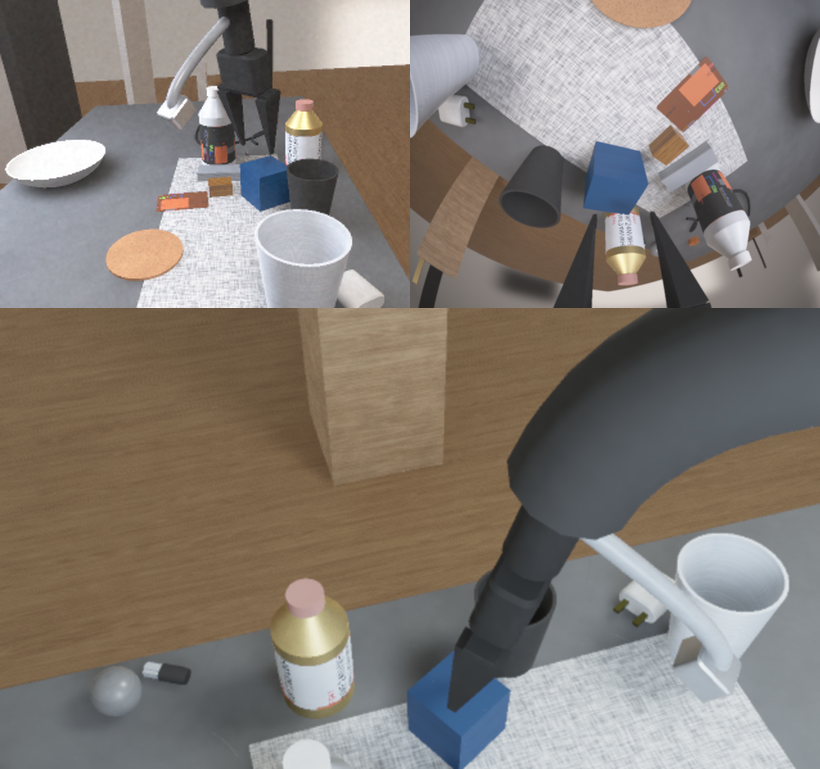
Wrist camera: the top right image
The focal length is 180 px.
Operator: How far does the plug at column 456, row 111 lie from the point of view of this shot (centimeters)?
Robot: Roughly 15.5 centimeters
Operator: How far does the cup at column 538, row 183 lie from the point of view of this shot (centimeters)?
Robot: Roughly 16.1 centimeters
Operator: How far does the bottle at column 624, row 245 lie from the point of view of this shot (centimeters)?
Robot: Roughly 24.1 centimeters
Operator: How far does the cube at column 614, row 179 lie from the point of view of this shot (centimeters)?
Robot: Roughly 17.8 centimeters
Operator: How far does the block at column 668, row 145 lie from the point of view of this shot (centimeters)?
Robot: Roughly 20.2 centimeters
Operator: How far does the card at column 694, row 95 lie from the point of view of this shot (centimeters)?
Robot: Roughly 18.6 centimeters
